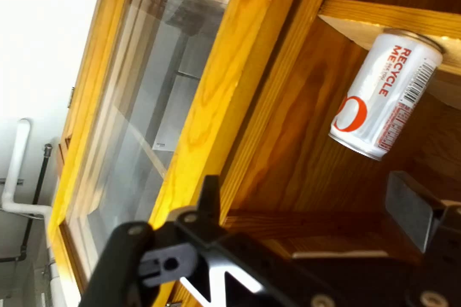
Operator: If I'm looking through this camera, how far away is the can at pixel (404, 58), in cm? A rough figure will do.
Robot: Roughly 27 centimetres
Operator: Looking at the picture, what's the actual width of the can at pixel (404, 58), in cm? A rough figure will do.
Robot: Roughly 6 centimetres
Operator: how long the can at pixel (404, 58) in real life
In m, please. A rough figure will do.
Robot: Roughly 0.11 metres
